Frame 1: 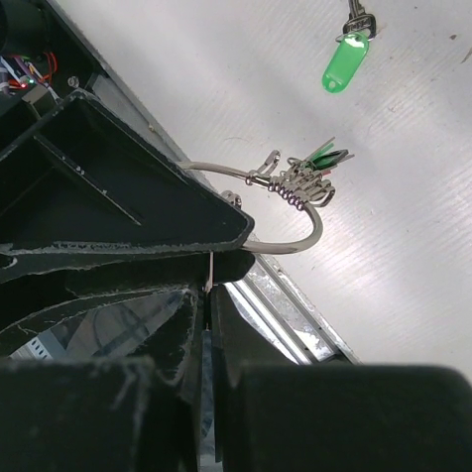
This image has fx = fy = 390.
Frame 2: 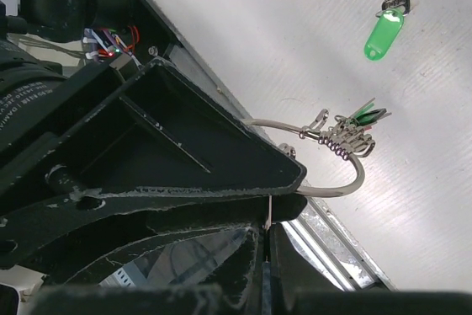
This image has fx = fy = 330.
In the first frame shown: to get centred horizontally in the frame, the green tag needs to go left.
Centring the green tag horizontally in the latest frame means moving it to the left.
